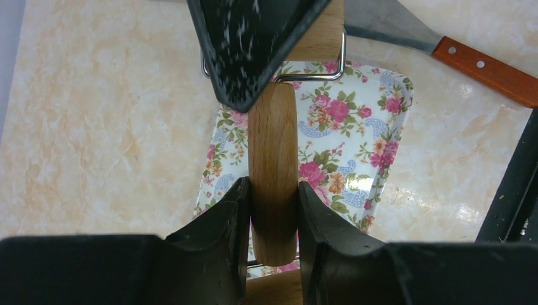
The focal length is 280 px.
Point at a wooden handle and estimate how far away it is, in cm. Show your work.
Position in the image: (511, 82)
Edges: (483, 83), (495, 59)
Span in the image = √((495 − 483)² + (83 − 59)²) = 27 px
True span ≈ 2.5 cm
Distance = focal length × true span ÷ span in the image = 280 × 2.5 ÷ 27 = 25.9 cm
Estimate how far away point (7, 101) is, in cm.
44.8
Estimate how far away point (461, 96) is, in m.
0.292
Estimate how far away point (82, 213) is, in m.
0.425
